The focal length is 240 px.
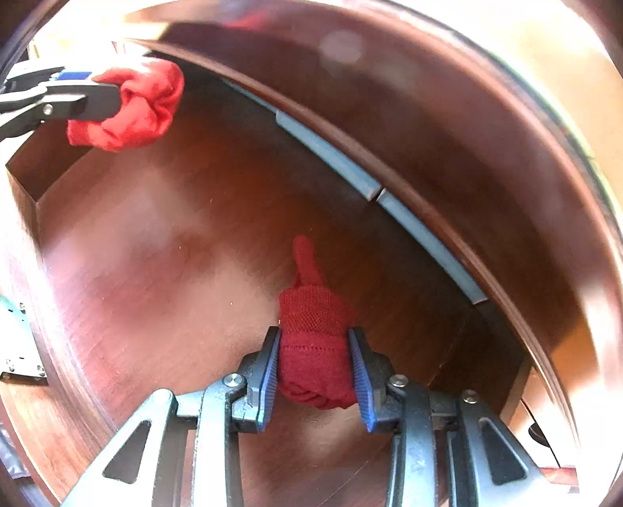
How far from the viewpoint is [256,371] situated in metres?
0.08

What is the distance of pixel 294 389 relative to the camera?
9.0 centimetres

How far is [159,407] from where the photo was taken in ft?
0.17

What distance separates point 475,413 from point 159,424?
0.09 meters

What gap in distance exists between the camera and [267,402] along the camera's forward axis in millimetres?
68

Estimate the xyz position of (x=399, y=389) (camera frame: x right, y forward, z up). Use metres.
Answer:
(0.028, 0.065, -0.043)

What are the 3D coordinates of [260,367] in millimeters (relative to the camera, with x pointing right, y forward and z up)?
(-18, 80, -41)

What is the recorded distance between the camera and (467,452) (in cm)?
3.6

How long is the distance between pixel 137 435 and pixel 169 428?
0.01 m

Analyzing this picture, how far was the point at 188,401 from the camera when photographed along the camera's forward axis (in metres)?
0.06

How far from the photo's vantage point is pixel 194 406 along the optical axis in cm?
6.0

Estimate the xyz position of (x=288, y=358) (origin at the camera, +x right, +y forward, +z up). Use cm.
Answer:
(-1.0, 9.5, -4.4)

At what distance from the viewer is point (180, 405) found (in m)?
0.06

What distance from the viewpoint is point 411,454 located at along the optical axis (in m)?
0.04

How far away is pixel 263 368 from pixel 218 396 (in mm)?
21
